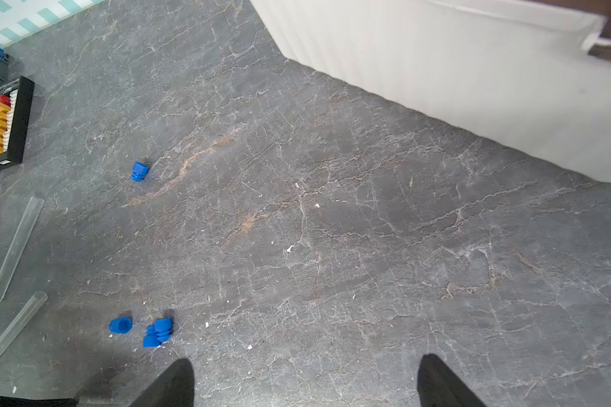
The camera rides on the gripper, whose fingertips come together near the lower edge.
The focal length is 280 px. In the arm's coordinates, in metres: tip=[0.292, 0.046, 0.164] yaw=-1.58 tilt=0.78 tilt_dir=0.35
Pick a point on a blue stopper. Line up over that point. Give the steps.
Blue stopper: pixel (139, 168)
Where the gripper would land: (363, 333)
Offset right in the image ≈ -0.264 m
Offset up in the image ≈ 0.170 m
Image right, in the arm's axes = (cos(yaw), sin(yaw)) = (cos(-1.58), sin(-1.58)) = (-0.009, -1.000)
Image up, in the arm's axes = (-sin(yaw), cos(yaw)) = (1.000, -0.009)
Move = offset right · image right + offset up · image up = -0.264 · (-0.009, -1.000) + 0.170 · (1.000, -0.009) = (0.172, 0.262) m
New position = tip + move = (0.292, 0.046) + (0.172, 0.262) = (0.464, 0.308) m
Length of the move = √(0.172² + 0.262²) = 0.313 m
Lined up before moving (within 0.02 m)? 0.313 ≥ 0.02, so no
